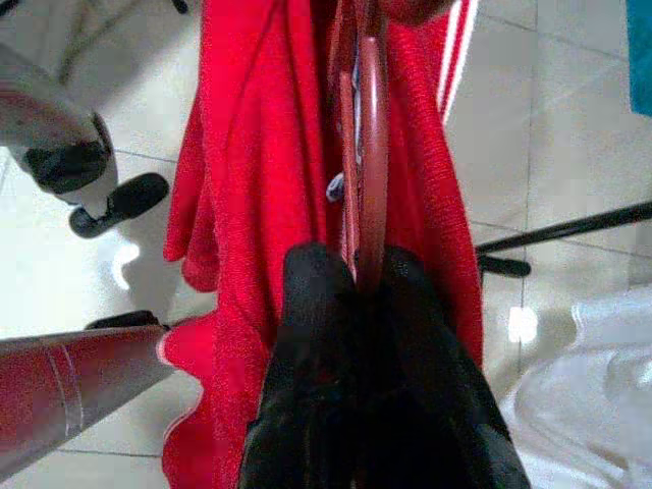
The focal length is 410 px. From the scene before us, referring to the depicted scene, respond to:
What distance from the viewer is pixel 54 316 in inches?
27.36

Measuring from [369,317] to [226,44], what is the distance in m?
0.107

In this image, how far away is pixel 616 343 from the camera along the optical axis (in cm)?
49.7

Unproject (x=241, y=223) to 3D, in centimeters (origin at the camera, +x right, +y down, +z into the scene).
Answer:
(-2.3, -0.5, 11.3)

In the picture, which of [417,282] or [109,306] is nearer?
[417,282]

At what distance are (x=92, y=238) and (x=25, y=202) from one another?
0.428 ft

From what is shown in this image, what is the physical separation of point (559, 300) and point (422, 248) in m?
0.964

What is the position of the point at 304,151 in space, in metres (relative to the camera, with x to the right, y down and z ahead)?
(-0.006, -0.027, 0.123)

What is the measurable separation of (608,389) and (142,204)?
718 millimetres

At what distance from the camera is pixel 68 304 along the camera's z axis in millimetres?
702

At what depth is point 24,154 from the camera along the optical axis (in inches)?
16.51

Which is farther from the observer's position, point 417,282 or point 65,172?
point 65,172

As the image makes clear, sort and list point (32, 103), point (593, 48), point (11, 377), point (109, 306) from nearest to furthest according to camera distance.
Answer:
point (11, 377), point (32, 103), point (109, 306), point (593, 48)

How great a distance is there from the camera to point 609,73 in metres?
1.008

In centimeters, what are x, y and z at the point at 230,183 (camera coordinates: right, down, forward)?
(-2.7, -1.7, 11.8)

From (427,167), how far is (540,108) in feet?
3.405

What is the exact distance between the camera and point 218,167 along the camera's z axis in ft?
0.410

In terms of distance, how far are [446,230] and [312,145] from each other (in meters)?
0.055

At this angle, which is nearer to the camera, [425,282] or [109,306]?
[425,282]

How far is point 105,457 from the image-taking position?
0.688 metres

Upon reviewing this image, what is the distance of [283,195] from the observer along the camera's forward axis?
115 mm

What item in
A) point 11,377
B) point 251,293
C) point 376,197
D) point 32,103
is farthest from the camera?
point 32,103

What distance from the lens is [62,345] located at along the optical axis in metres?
0.326
